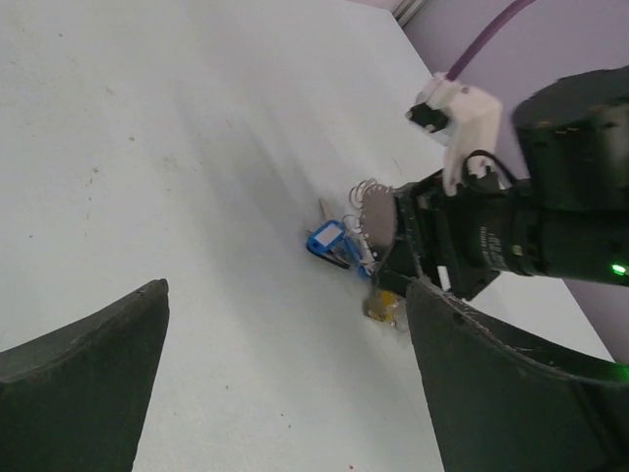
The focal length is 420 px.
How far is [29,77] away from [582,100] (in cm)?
37.5

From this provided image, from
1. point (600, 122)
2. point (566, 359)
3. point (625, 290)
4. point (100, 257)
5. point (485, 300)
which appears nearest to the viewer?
point (566, 359)

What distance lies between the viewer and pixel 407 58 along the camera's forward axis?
0.734 meters

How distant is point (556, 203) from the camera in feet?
0.772

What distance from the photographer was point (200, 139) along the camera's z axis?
0.392m

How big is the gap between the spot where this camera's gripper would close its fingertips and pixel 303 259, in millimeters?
248

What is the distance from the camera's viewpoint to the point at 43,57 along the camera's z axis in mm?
334

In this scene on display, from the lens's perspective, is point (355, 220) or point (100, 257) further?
point (355, 220)

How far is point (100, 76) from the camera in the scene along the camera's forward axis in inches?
14.09

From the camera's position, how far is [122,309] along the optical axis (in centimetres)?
10.8

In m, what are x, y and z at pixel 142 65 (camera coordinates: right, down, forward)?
(-0.163, -0.162, 0.391)

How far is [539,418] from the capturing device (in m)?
0.072

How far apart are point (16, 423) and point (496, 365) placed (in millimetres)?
87

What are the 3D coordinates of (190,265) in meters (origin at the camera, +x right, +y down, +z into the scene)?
(-0.098, 0.023, 0.328)

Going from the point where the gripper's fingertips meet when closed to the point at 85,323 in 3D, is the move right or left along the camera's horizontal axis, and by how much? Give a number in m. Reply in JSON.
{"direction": "left", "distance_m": 0.046}

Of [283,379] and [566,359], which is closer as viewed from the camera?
[566,359]

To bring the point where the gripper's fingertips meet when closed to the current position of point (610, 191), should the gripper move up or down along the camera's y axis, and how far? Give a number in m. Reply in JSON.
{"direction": "up", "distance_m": 0.041}

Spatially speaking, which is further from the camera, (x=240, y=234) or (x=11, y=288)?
(x=240, y=234)

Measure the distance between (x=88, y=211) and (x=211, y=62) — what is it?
231 mm

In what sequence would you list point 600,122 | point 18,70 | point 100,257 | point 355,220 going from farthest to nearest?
point 355,220 > point 18,70 > point 100,257 > point 600,122

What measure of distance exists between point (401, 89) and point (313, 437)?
0.533 meters

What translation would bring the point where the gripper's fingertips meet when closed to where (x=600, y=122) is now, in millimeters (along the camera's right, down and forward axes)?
(142, -72, 52)

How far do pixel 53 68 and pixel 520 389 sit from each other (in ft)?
1.302

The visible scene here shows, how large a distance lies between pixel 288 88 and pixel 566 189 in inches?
14.00

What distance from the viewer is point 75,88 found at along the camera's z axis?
0.338 m

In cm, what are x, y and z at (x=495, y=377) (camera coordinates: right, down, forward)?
(3.6, 2.8, 8.7)

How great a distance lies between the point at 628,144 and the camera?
207 millimetres
